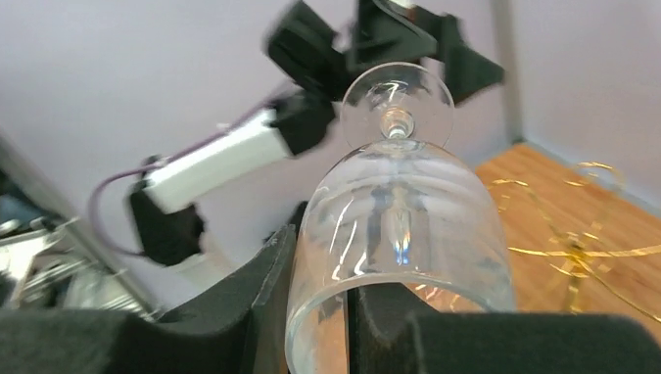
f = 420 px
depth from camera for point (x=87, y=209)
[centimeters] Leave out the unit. 85.8
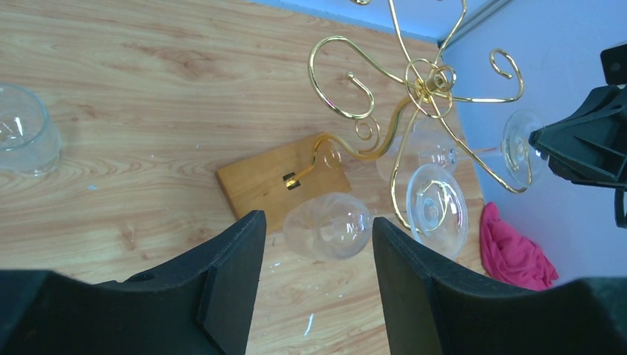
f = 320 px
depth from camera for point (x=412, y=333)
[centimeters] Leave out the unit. 8.4
